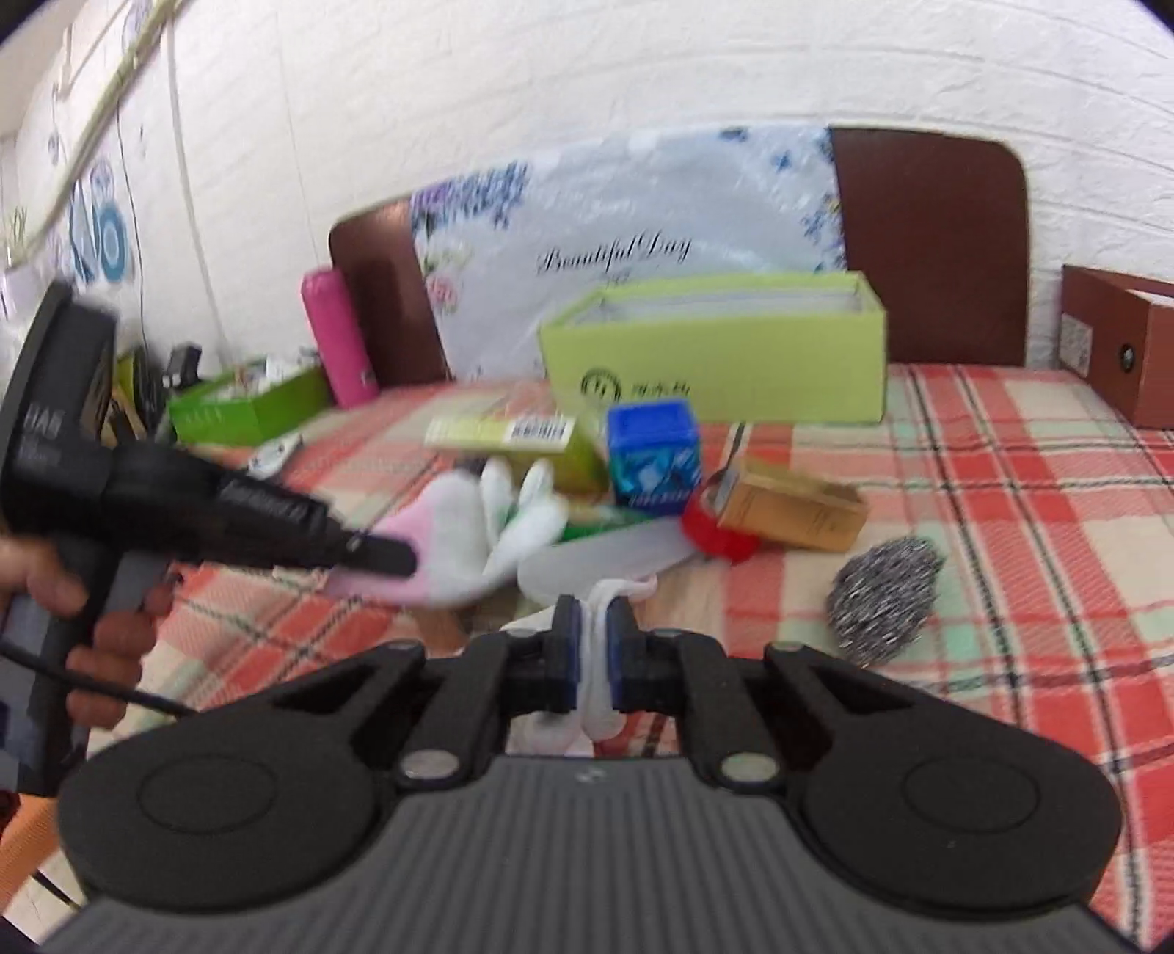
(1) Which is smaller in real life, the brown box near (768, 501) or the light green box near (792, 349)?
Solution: The brown box.
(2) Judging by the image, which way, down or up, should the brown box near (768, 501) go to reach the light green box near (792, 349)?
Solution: Up.
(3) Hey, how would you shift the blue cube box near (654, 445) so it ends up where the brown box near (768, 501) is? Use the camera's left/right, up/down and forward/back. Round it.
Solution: Right: 2 inches, down: 1 inch and back: 2 inches.
